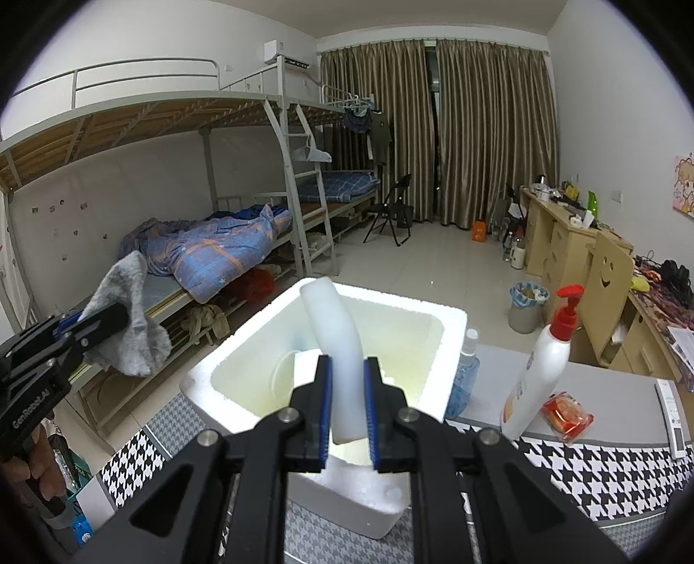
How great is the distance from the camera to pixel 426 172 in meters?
3.13

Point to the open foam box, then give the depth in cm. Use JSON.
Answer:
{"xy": [390, 301], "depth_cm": 23.6}

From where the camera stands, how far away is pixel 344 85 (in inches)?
114.38

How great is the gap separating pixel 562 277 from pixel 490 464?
1.75 meters

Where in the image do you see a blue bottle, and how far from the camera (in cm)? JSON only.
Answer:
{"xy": [466, 377], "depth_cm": 26.4}

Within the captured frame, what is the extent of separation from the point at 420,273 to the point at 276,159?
2133 millimetres

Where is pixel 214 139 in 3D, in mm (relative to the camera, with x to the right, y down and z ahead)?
(-1264, -1490, 1975)

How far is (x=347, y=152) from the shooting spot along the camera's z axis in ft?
11.25

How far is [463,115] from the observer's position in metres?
2.51

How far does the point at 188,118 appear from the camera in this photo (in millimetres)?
1302

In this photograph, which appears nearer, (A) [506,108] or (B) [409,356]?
(B) [409,356]

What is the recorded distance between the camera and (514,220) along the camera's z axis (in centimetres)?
236.7

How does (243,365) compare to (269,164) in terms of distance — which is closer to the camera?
(243,365)

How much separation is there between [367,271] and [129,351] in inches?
87.04

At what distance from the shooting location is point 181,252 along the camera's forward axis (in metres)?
1.17

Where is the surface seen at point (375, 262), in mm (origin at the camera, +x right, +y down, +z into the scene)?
(259, -317, 2461)

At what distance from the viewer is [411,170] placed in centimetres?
319.8

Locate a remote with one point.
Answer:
[668, 416]

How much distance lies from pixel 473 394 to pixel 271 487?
342mm

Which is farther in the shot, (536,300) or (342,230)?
(342,230)

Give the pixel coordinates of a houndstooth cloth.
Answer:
(607, 460)

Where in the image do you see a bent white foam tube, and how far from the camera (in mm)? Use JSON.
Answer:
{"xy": [334, 321], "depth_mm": 141}

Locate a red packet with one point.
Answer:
[566,411]
